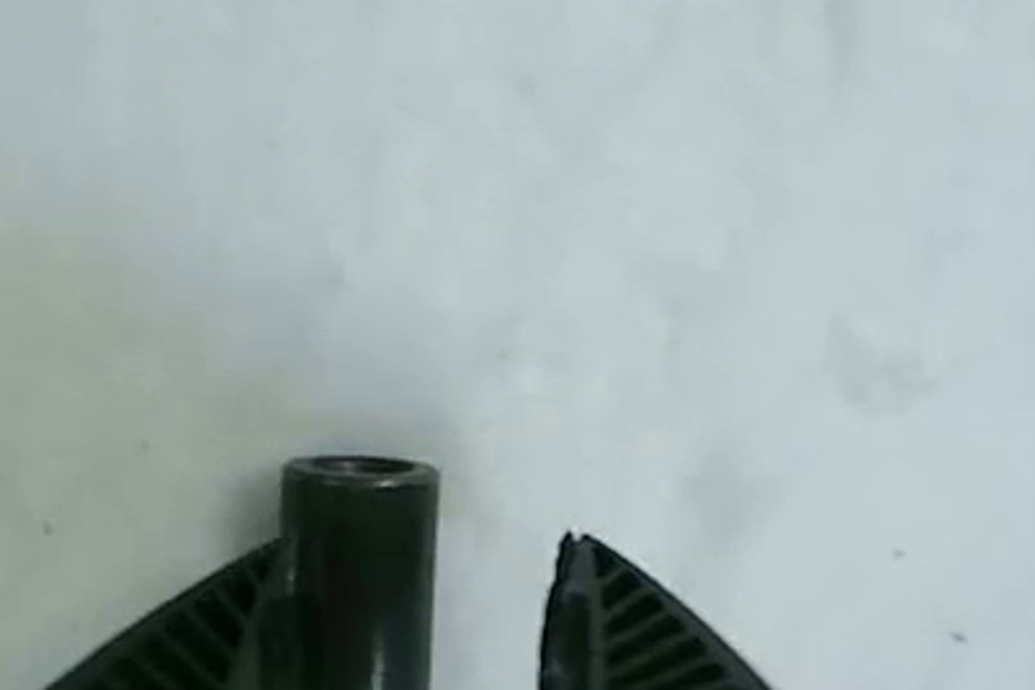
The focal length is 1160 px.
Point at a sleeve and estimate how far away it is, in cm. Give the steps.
Pixel: (359, 639)
Endpoints: (275, 618), (430, 624)
Apparent span = sqrt((430 - 275)^2 + (624 - 618)^2) = 155 px
Physical span: about 1.6 cm
Distance from the camera = focal length * physical span / apparent span = 1160 * 1.6 / 155 = 12.0 cm
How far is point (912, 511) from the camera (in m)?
0.147
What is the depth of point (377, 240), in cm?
13.5
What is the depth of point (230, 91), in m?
0.131
